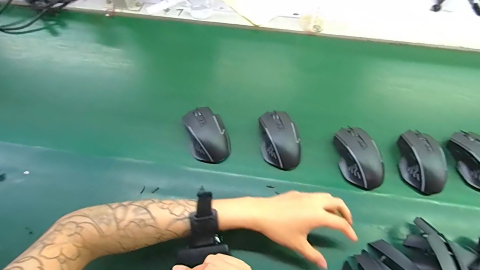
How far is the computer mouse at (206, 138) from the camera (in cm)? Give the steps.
Opposite edges: (199, 107), (216, 163)
True span ≈ 11.0 cm
Span in the image = √((216 - 199)² + (163 - 107)²) = 59 px
Focal length ≈ 260 px
Depth = focal length × true span / span in the image = 260 × 11.0 / 59 = 48.5 cm
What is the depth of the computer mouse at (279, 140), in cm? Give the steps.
Opposite edges: (277, 111), (282, 169)
True span ≈ 11.0 cm
Span in the image = √((282 - 277)² + (169 - 111)²) = 58 px
Depth = focal length × true span / span in the image = 260 × 11.0 / 58 = 49.3 cm
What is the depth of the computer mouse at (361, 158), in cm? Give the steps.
Opposite edges: (349, 126), (368, 190)
True span ≈ 11.9 cm
Span in the image = √((368 - 349)² + (190 - 126)²) = 67 px
Depth = focal length × true span / span in the image = 260 × 11.9 / 67 = 46.2 cm
